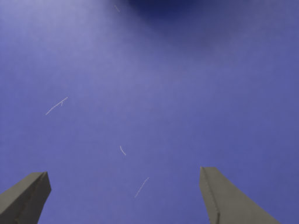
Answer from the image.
the spot at x=27, y=108 camera distance	25.1 centimetres
the spot at x=55, y=161 depth value	23.1 centimetres
the spot at x=180, y=62 depth from viewpoint	20.7 centimetres
measured distance the spot at x=183, y=186 to the spot at x=55, y=161	12.8 centimetres
3D distance between the spot at x=27, y=108 and the spot at x=38, y=135	3.3 centimetres
spatial distance the spot at x=124, y=77 to the spot at x=238, y=37	10.6 centimetres
